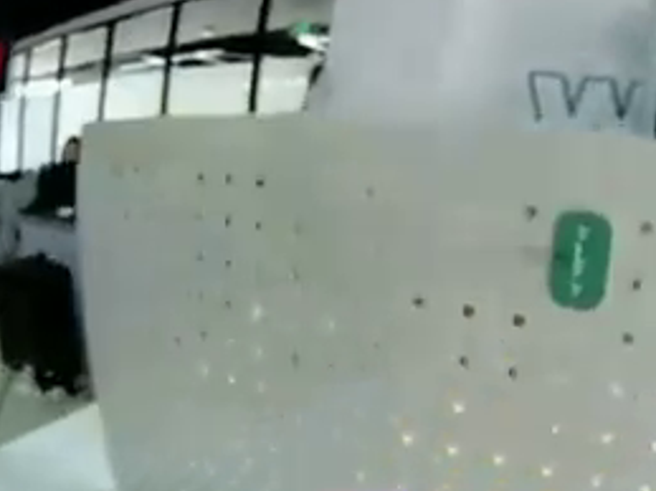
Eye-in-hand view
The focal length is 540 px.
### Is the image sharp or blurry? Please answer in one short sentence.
The image is rather blurry and lacks fine detail.

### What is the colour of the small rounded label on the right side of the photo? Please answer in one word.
Green

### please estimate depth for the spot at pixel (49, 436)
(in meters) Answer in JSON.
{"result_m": 0.60}

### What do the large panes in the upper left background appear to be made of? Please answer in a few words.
Glass in dark frames

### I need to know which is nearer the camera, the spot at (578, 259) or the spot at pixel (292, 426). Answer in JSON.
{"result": "spot at (578, 259)"}

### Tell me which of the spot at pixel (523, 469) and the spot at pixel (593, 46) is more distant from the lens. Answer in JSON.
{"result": "spot at pixel (593, 46)"}

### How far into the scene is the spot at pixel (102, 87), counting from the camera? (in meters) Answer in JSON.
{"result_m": 4.93}

